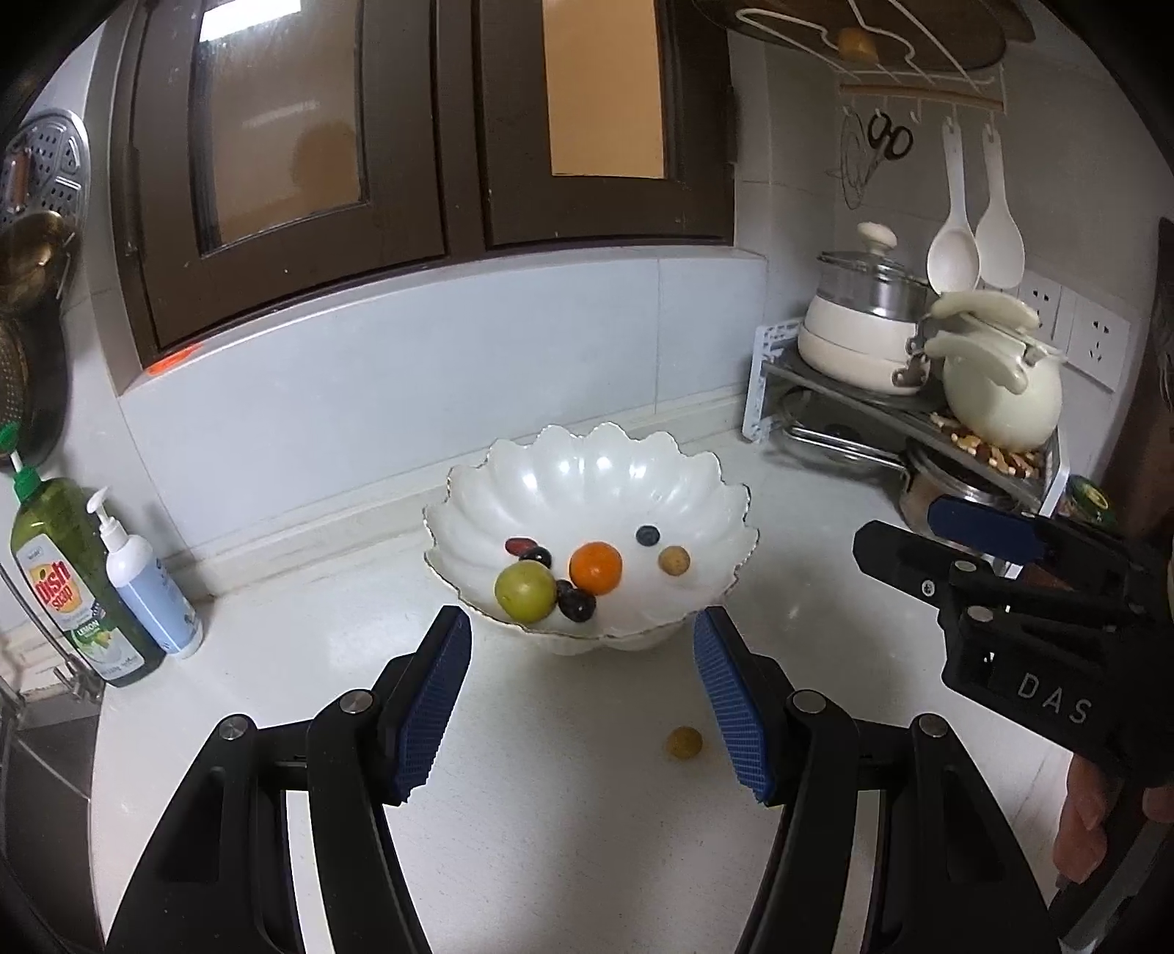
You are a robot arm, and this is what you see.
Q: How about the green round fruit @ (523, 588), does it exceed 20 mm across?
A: Yep
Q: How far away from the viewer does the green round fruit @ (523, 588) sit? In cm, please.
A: The camera is 33.3 cm from the green round fruit @ (523, 588).
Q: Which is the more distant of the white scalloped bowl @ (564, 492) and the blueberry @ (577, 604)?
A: The white scalloped bowl is more distant.
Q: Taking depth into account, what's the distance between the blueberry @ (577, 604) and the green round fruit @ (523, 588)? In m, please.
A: Approximately 0.045 m.
